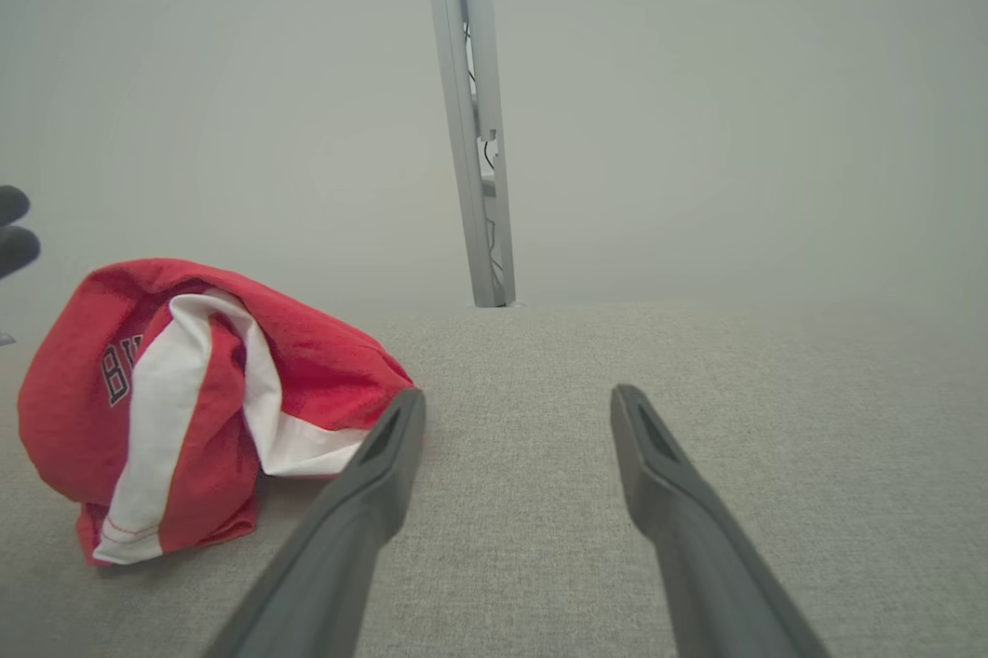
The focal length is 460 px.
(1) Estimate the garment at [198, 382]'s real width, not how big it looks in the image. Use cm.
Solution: 12.9 cm.
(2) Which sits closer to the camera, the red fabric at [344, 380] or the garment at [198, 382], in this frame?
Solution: The garment.
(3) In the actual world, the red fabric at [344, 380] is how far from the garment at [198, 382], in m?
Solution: 0.058 m.
